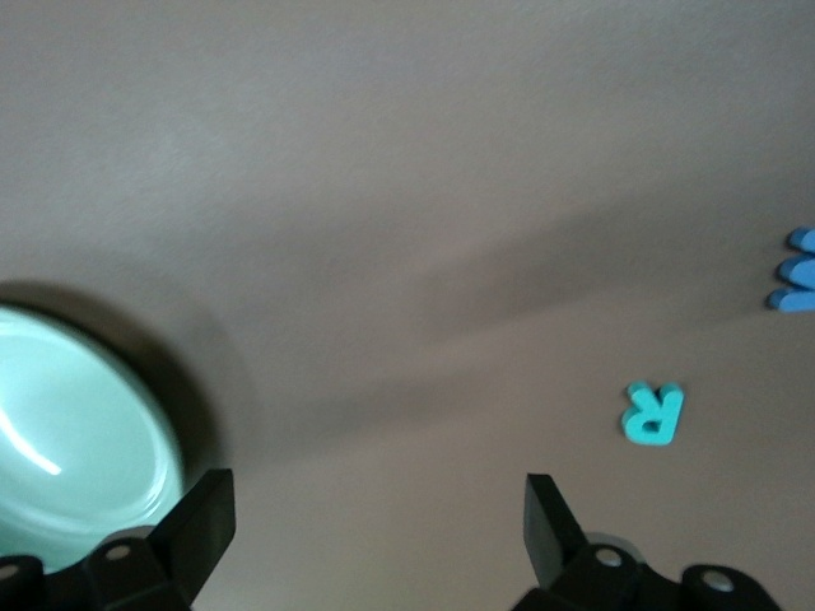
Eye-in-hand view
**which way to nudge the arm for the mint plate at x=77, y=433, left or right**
Left

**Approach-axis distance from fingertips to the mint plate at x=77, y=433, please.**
About 5.5 inches

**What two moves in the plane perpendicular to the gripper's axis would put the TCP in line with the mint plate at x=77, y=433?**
Left 7.8 inches / down 1.0 inches

